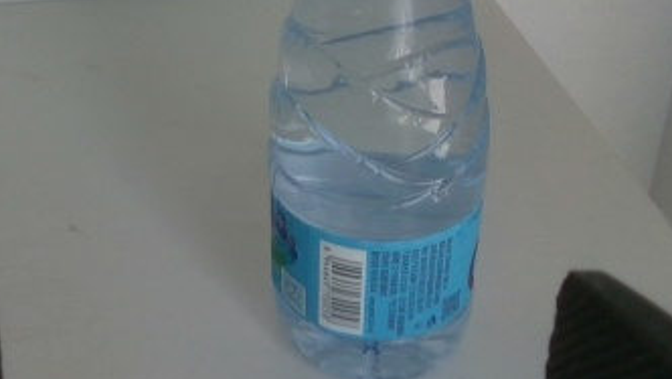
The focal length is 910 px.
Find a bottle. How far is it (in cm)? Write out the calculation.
Position in the image: (377, 88)
Edges: (271, 102), (486, 109)
Apparent size = sqrt((486 - 271)^2 + (109 - 102)^2) = 215 px
True size: about 6.1 cm
Depth = focal length * true size / apparent size = 910 * 6.1 / 215 = 25.8 cm
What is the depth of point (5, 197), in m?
0.387
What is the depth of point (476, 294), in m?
0.333
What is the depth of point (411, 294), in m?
0.270
